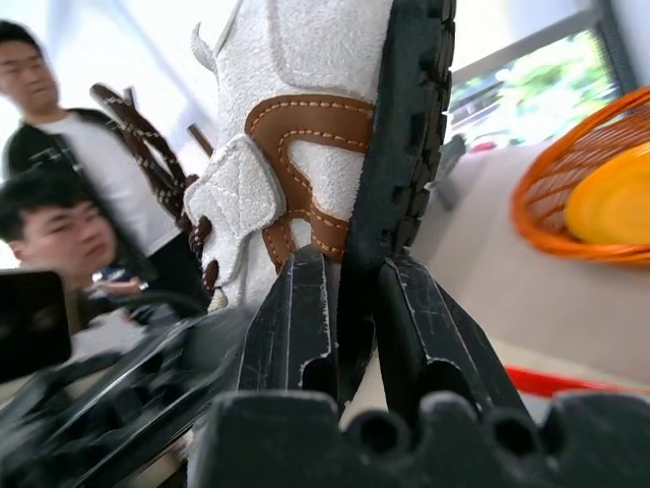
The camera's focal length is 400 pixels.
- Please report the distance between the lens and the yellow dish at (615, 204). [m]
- 0.389 m
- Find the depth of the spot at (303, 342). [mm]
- 63 mm
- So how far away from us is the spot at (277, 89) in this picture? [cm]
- 9.9 cm
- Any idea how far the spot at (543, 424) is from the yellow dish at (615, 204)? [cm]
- 42.5 cm
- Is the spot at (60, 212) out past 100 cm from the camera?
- no
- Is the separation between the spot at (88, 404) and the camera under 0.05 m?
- no
